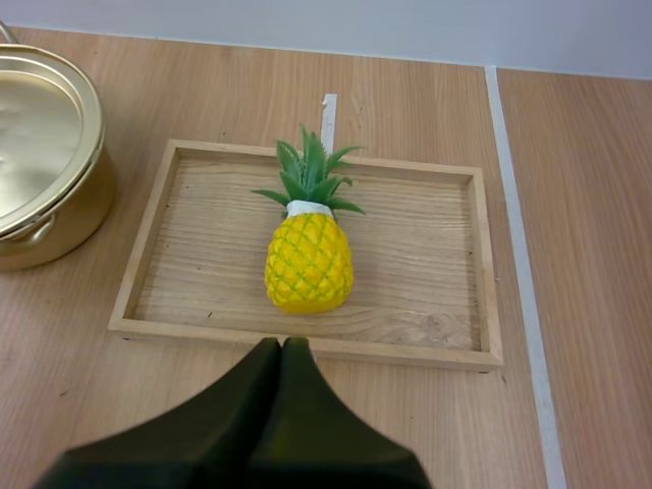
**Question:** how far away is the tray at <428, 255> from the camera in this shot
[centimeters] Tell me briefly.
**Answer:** 30.9 centimetres or so.

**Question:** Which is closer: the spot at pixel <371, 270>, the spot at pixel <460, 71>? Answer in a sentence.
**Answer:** That would be the spot at pixel <371, 270>.

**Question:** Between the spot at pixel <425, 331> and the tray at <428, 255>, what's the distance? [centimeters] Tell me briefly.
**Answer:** Just about 6.1 centimetres.

